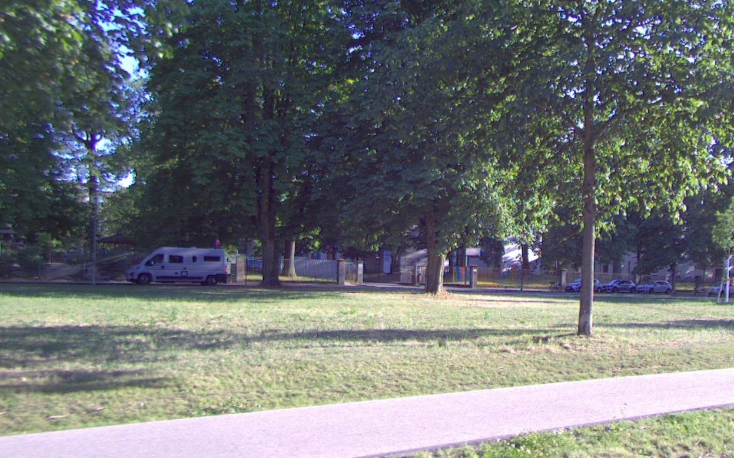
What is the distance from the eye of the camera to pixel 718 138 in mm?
8651

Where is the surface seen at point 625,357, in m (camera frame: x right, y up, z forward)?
(4.03, -1.92, 8.55)

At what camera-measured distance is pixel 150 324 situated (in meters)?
11.4

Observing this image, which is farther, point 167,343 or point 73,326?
point 73,326

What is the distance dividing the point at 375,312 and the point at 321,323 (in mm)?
3504

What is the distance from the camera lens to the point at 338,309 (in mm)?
15432

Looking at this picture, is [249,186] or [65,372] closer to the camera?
[65,372]

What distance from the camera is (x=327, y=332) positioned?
1069 cm

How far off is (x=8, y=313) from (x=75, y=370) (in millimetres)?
6558

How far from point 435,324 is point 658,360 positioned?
198 inches

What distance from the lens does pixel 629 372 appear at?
24.6ft

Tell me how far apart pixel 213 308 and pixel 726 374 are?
1111cm

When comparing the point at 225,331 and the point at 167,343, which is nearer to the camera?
the point at 167,343

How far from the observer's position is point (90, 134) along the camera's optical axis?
67648 millimetres

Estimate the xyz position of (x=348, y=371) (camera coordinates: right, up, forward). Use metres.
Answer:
(-0.21, -1.67, 7.00)

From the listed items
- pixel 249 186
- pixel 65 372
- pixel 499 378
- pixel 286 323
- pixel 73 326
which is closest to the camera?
pixel 65 372

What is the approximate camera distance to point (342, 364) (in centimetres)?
732

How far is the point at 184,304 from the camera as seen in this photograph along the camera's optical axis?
604 inches

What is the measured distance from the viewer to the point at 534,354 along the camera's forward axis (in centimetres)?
843

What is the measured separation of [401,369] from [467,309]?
404 inches

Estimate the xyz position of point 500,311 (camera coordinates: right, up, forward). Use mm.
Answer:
(4000, -2367, 16987)

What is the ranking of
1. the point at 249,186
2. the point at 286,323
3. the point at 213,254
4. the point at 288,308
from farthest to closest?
the point at 213,254, the point at 249,186, the point at 288,308, the point at 286,323

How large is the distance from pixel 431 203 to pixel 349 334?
1809 centimetres
